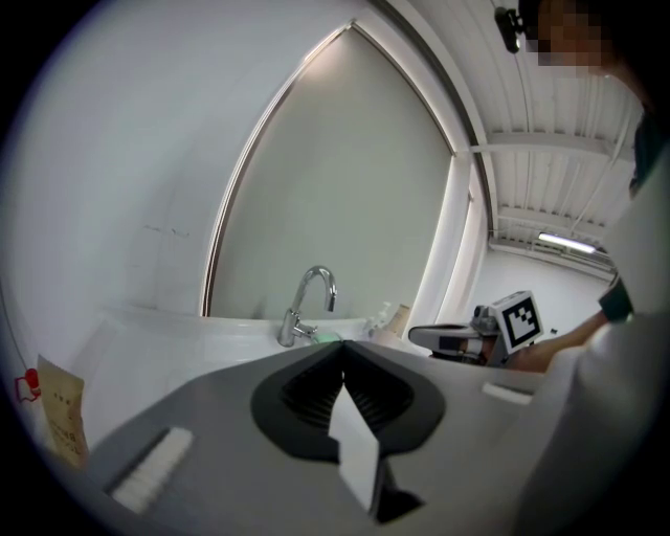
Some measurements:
please estimate depth for point [343, 408]
Answer:
29.2 cm
please estimate depth for point [263, 349]
Answer:
36.3 cm
please estimate depth for point [222, 361]
Answer:
27.3 cm
please estimate depth for point [415, 304]
Answer:
140.0 cm
please estimate depth for point [267, 191]
Answer:
48.4 cm
please estimate depth for point [250, 179]
Answer:
44.2 cm
